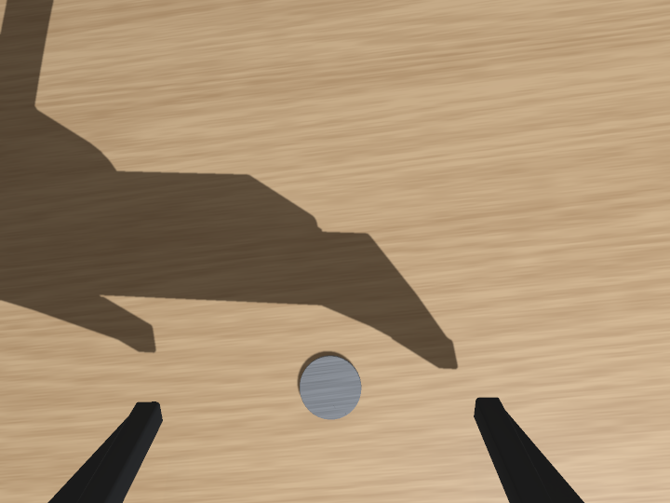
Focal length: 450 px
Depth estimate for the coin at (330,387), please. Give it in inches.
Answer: 6.3 inches
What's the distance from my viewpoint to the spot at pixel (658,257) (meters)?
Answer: 0.160 meters
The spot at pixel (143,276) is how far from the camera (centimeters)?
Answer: 17.3 centimeters
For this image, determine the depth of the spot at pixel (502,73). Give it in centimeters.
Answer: 17.1 centimeters
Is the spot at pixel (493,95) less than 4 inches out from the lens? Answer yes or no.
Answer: no
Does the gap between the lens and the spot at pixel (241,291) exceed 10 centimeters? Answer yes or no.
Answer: yes
